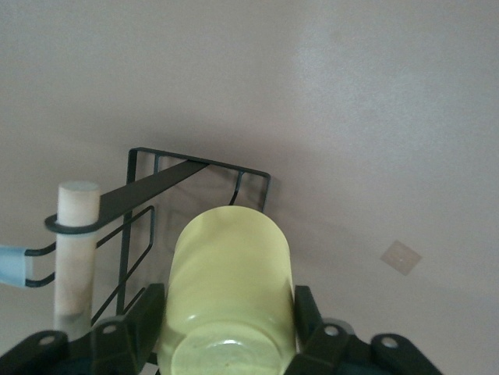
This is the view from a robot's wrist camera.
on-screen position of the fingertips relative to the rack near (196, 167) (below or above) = below
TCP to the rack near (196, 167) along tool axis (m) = 0.096
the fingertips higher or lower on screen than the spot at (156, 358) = higher
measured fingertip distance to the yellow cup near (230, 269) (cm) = 4.2
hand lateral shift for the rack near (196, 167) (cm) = 3.4 to the left
